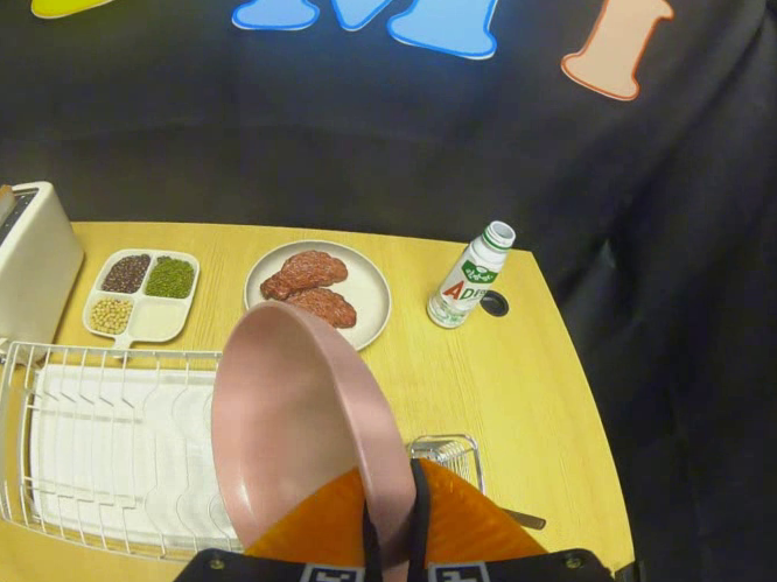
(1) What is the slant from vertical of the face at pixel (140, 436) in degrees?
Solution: ~88 deg
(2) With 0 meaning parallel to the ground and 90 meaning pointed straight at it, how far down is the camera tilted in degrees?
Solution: ~49 deg
